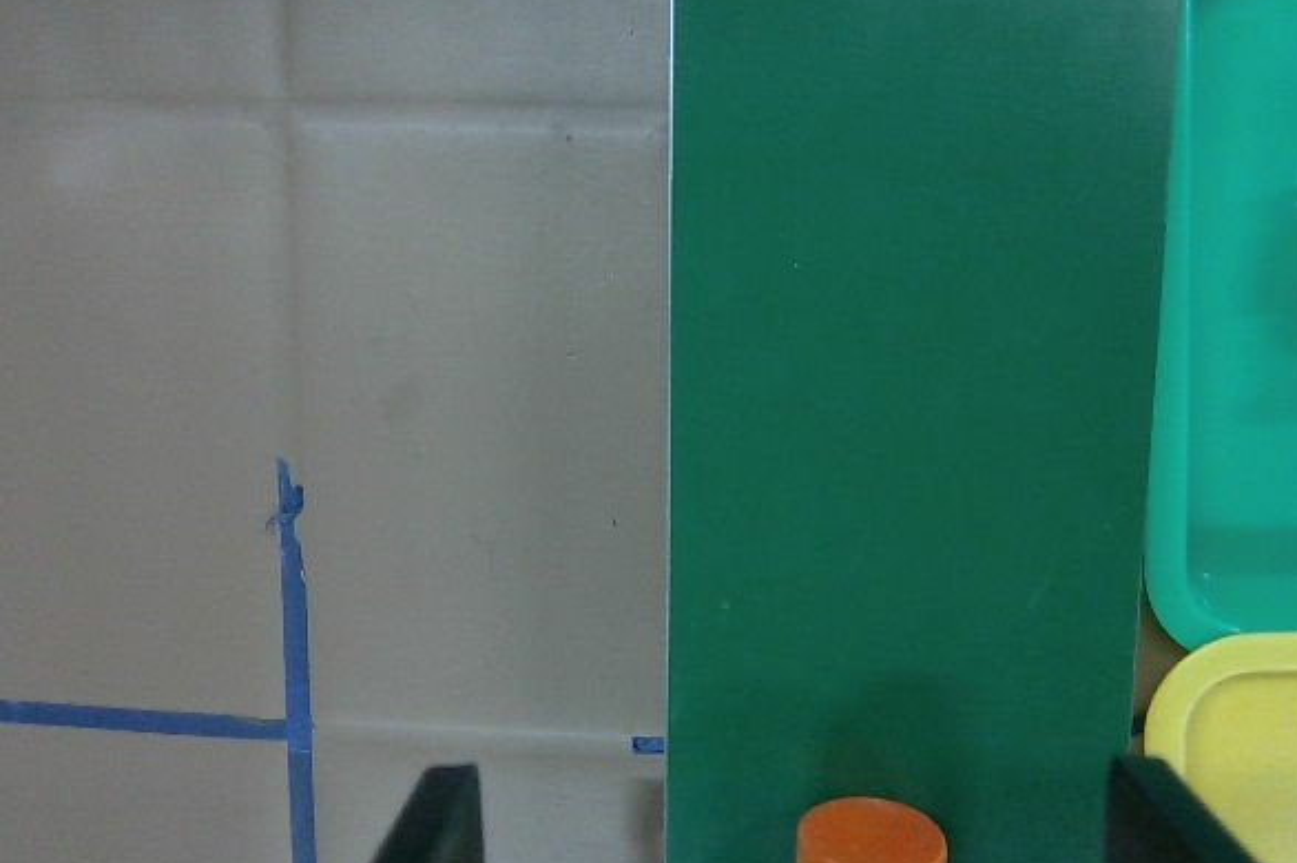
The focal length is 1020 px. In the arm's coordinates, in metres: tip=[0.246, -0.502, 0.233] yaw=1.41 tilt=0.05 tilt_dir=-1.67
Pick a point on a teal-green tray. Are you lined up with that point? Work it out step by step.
Teal-green tray: at (1280, 523)
Where the gripper would land: (779, 550)
Offset right in the image: about 0.187 m
Offset up in the image: about -0.006 m (as if seen from straight overhead; perspective puts the point's pixel above the landing spot)
Image right, in the arm's axes = (cos(yaw), sin(yaw)) = (cos(1.41), sin(1.41)) = (0.160, 0.987)
Image up, in the arm's axes = (-sin(yaw), cos(yaw)) = (-0.987, 0.160)
Move = offset right * image right + offset up * image up = 0.187 * (0.160, 0.987) + (-0.006) * (-0.987, 0.160) = (0.036, 0.184) m
New position = tip + move = (0.246, -0.502) + (0.036, 0.184) = (0.282, -0.318) m
Length of the move = sqrt(0.036^2 + 0.184^2) = 0.187 m
Lined up (within 0.02 m)? 0.187 >= 0.02, so no
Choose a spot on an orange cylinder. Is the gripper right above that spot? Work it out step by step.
Orange cylinder: at (873, 855)
Where the gripper would land: (779, 550)
Offset right in the image: about 0.028 m
Offset up in the image: about -0.091 m
Image right, in the arm's axes = (cos(yaw), sin(yaw)) = (cos(1.41), sin(1.41)) = (0.160, 0.987)
Image up, in the arm's axes = (-sin(yaw), cos(yaw)) = (-0.987, 0.160)
Move = offset right * image right + offset up * image up = 0.028 * (0.160, 0.987) + (-0.091) * (-0.987, 0.160) = (0.094, 0.013) m
New position = tip + move = (0.246, -0.502) + (0.094, 0.013) = (0.340, -0.489) m
Length of the move = sqrt(0.094^2 + 0.013^2) = 0.095 m
Lined up (within 0.02 m)? 0.095 >= 0.02, so no
